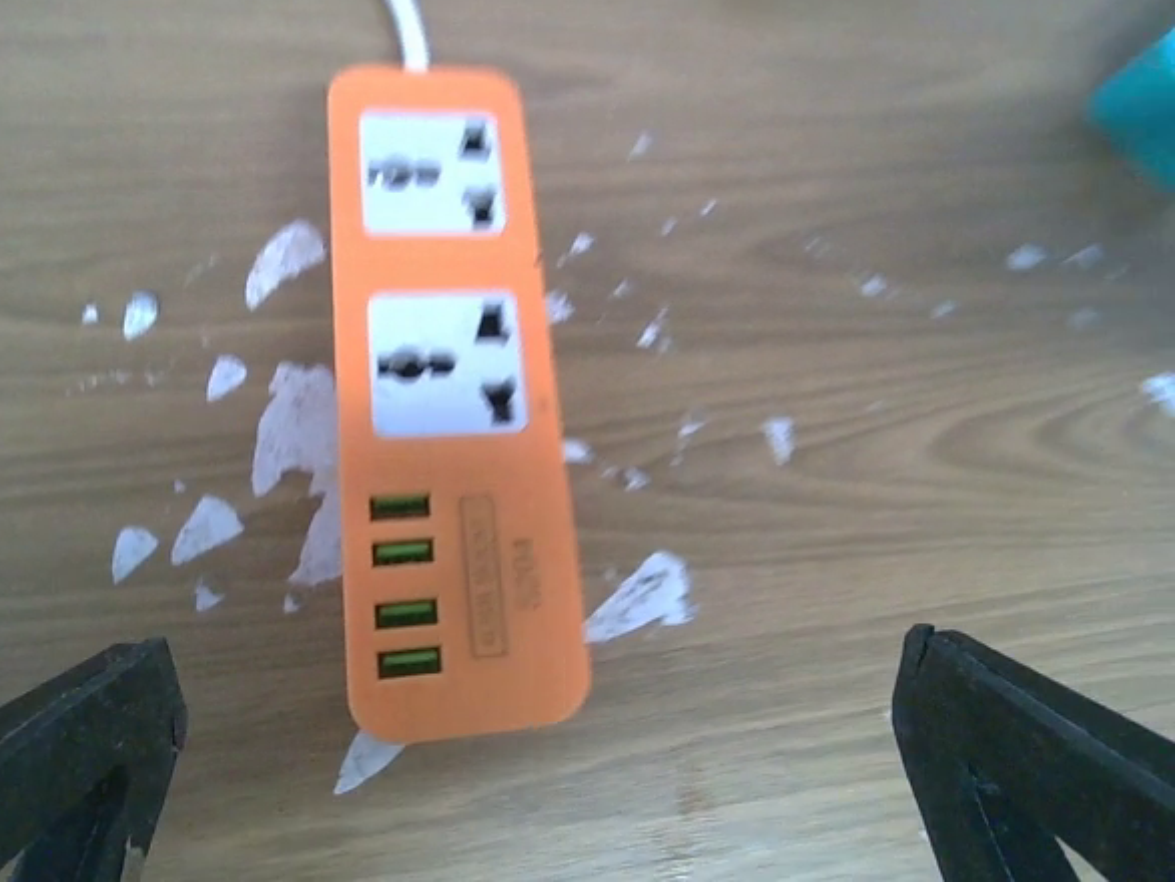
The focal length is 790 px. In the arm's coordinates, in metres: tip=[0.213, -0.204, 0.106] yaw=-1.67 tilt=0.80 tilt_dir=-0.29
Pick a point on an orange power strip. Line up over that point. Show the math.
Orange power strip: pixel (460, 542)
Going straight down, the gripper lands at: (474, 690)
Error right in the picture ≈ -0.003 m
Error up in the picture ≈ 0.030 m
Picture right, in the arm's axes = (cos(yaw), sin(yaw)) = (cos(-1.67), sin(-1.67)) = (-0.099, -0.995)
Picture up, in the arm's axes = (-sin(yaw), cos(yaw)) = (0.995, -0.099)
Move = error right × picture right + error up × picture up = -0.003 × (-0.099, -0.995) + 0.030 × (0.995, -0.099) = (0.030, 0.000) m
Goal = tip + move = (0.213, -0.204) + (0.030, 0.000) = (0.243, -0.204) m
Distance to move = √(0.030² + 0.000²) = 0.030 m
Lined up before moving (within 0.02 m)? 0.030 ≥ 0.02, so no
